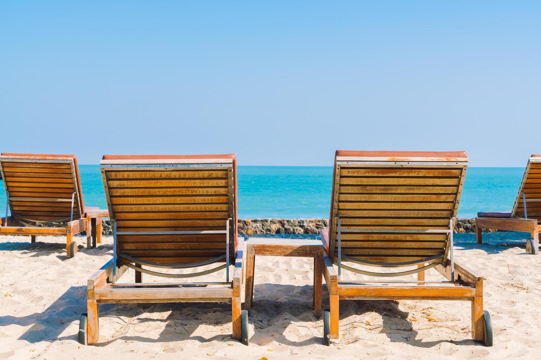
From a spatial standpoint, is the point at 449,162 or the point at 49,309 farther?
the point at 49,309

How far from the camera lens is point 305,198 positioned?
33125mm

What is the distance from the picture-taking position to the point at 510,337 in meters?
3.43

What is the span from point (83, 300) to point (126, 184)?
1762 mm

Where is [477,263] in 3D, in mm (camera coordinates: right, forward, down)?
(3121, 6289, 1257)

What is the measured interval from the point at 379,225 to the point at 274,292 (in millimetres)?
1789

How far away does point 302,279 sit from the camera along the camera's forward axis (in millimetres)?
5527

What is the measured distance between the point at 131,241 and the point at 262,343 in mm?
1536

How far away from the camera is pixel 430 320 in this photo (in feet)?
12.8

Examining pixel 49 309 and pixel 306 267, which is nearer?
pixel 49 309

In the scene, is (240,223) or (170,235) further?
(240,223)

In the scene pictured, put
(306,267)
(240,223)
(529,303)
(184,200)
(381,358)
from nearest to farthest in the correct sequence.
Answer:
1. (381,358)
2. (184,200)
3. (529,303)
4. (306,267)
5. (240,223)

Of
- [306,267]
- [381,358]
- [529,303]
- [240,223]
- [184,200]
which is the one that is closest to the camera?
[381,358]

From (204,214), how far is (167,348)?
1132mm

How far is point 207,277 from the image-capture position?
5.65 m

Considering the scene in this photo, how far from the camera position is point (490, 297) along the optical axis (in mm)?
4562

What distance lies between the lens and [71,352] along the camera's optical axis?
310 cm

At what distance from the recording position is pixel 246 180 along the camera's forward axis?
55719 mm

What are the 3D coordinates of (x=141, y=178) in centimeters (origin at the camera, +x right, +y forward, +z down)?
(-109, 352, -1)

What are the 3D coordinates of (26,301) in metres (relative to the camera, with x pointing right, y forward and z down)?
(-2.54, 4.34, 1.27)

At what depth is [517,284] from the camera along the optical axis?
199 inches

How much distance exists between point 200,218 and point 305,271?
8.53ft

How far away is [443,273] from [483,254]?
3.58 m
